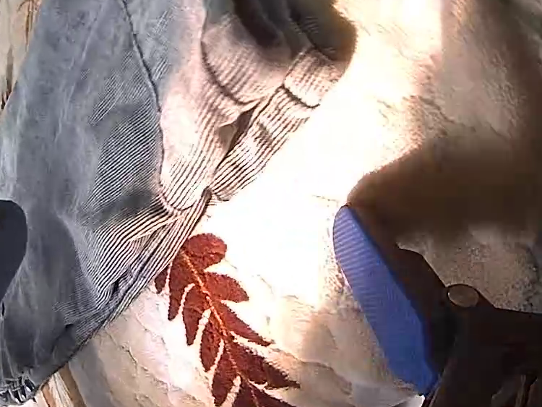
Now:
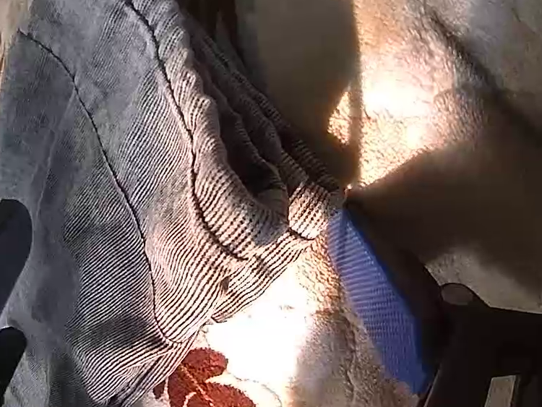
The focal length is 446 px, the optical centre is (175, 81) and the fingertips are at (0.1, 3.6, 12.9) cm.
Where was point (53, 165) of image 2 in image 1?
[87, 58]
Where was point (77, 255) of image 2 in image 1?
[99, 138]
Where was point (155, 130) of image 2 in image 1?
[180, 7]
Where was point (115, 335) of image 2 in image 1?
[123, 208]
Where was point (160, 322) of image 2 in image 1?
[165, 190]
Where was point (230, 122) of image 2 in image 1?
out of view
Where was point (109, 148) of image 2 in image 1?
[139, 31]
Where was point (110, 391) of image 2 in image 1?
[114, 275]
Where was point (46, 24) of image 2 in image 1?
out of view
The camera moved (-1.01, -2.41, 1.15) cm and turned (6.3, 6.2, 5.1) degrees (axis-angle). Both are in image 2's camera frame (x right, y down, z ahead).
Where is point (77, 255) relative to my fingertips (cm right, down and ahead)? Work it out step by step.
Match in image 1: (99, 138)
Lens distortion: too large to triangulate
Depth ~ 17.9 cm
Right of the camera ~ -4.2 cm
Down from the camera ~ 7.5 cm
Offset = (right, down, depth) - fingertips = (-4.2, 7.5, 17.9) - (0.1, 3.6, 12.9) = (-4.3, 3.9, 5.0) cm
Between the fingers? no
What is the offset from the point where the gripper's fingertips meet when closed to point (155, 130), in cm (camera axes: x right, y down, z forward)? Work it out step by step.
Match in image 1: (180, 7)
Lens distortion: small
With the camera's turn undone = (180, 7) rotated by (-6.3, -6.2, -5.1) degrees = (127, 58)
Disparity in y = 58 - 130 = -72 px
Pixels from centre = 58 - 81 = -23 px
Depth = (focal length * move down - pixels from centre * move ahead) / disparity = (446 * (-2.41) - (-23) * 1.15) / (-72) = (-1074.86 - (-26.45)) / (-72) = -1048.41 / (-72) = 14.6 cm
Right of the camera = (x - centre x) * depth / focal length = (155 - 175) * 14.6 / 446 = -0.7 cm
Down from the camera = (y - centre y) * depth / focal length = (130 - 81) * 14.6 / 446 = 1.6 cm
Offset = (right, down, depth) - fingertips = (-0.7, 1.6, 14.6) - (0.1, 3.6, 12.9) = (-0.8, -2.0, 1.7) cm
Between the fingers? no
